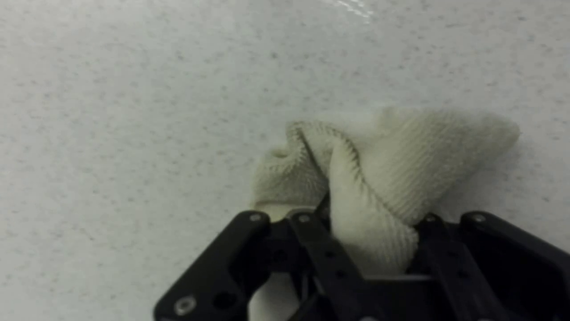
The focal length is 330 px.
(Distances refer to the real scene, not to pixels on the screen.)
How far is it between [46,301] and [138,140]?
11.8cm

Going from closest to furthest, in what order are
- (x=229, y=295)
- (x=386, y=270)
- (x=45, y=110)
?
(x=229, y=295)
(x=386, y=270)
(x=45, y=110)

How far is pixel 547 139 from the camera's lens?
16.3cm

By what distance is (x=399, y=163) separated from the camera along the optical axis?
0.129 metres

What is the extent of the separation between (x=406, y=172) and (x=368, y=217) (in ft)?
0.077

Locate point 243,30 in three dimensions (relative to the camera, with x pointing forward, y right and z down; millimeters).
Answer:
(166, -22, -66)

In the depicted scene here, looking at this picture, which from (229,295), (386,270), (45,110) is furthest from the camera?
(45,110)

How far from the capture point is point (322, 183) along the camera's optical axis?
15.9 cm

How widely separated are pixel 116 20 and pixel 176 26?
3.2 cm

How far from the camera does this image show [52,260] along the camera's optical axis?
0.194m

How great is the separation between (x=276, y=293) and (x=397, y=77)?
0.117m

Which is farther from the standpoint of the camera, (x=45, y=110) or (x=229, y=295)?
(x=45, y=110)

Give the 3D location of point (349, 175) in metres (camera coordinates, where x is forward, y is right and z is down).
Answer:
(0.135, 0.026, 0.006)

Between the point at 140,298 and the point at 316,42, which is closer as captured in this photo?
the point at 316,42

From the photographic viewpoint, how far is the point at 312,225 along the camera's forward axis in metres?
0.121

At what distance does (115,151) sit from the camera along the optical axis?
18.1cm

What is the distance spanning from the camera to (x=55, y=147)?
18.3 centimetres

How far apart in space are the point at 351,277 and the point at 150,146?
5.32 inches

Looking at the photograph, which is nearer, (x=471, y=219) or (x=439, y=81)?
(x=471, y=219)

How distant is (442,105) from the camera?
6.46 inches

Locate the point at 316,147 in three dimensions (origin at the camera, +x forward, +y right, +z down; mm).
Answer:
(150, 14, -6)

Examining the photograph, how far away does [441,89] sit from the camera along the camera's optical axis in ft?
0.535
